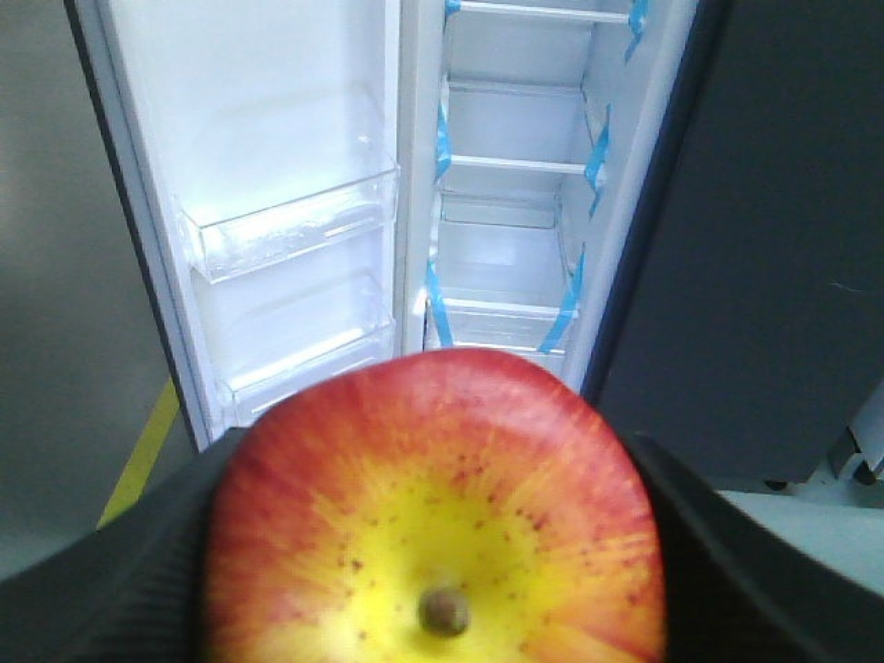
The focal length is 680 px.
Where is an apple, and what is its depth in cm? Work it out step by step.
Pixel: (434, 511)
Edge pixels: (216, 506), (649, 506)
Size in the image = 649 - 216 = 433 px
Actual size: about 5.8 cm
Distance = focal length * actual size / size in the image = 680 * 5.8 / 433 = 9.1 cm
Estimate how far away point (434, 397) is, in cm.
9.6
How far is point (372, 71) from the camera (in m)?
0.846
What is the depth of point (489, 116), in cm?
148.3
